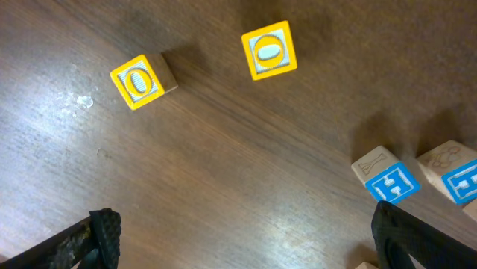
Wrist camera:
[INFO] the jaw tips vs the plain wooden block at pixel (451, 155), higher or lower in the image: Lower.
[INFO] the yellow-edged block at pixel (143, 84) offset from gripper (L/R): Left by 0.067 metres.
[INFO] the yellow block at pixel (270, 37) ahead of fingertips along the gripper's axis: 0.093 metres.
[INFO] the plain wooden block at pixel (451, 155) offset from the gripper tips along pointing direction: 0.085 metres.
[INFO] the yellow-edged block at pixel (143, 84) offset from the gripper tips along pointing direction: 0.098 metres.
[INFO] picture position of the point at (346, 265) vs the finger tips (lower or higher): Lower.
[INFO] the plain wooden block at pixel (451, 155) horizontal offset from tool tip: Right by 0.161 metres.
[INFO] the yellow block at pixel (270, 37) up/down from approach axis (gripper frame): Up by 0.060 metres.
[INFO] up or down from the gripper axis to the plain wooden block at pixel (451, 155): Down.
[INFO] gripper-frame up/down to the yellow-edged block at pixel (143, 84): Up by 0.029 metres.
